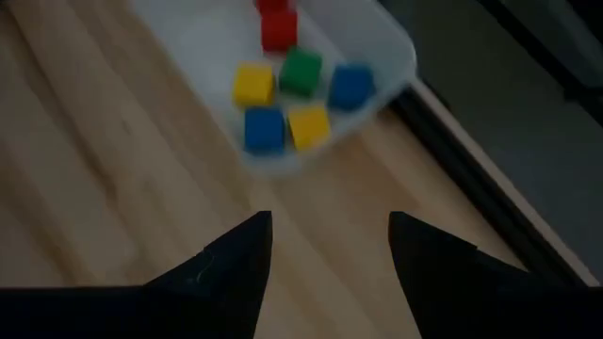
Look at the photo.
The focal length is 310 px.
Judging by the image, how wide do you think the small blue cube at (265,121) is?
A) 65 millimetres
B) 30 millimetres
C) 6 millimetres
D) 14 millimetres
B)

how far the red block at (279,22) from the small blue cube at (265,121)
A) 88 millimetres
B) 148 millimetres
A)

